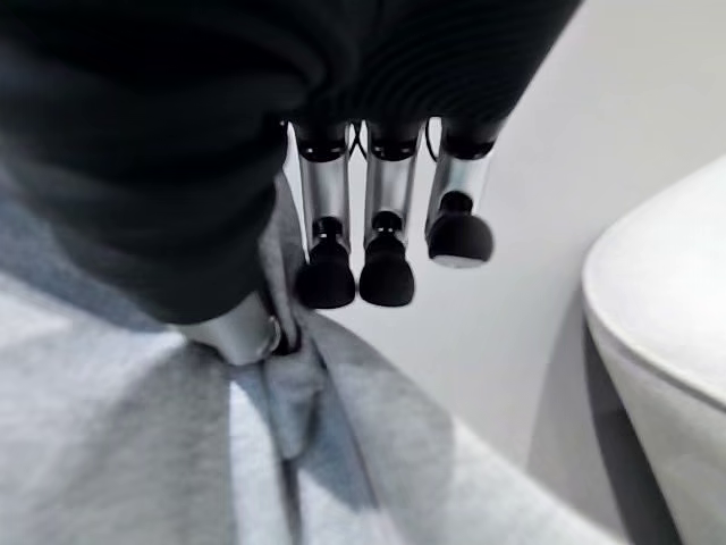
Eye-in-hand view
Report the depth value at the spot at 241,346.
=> 10.8 cm
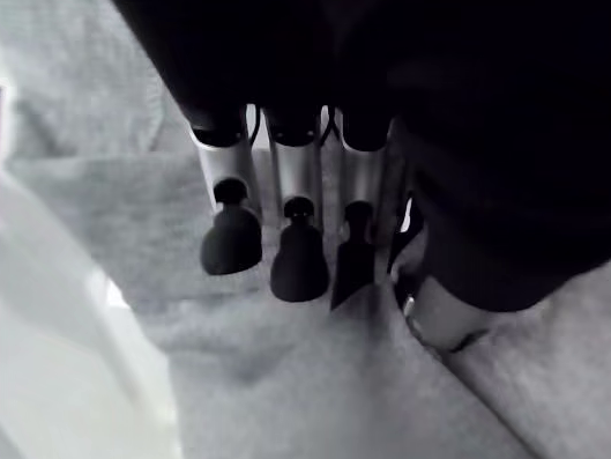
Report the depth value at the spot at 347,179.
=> 13.0 cm
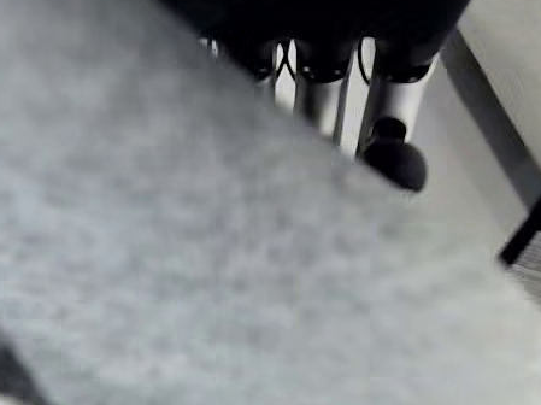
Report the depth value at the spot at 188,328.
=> 6.2 cm
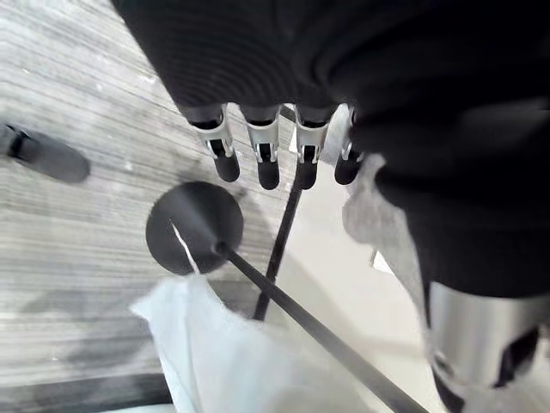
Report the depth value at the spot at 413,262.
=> 11.6 cm
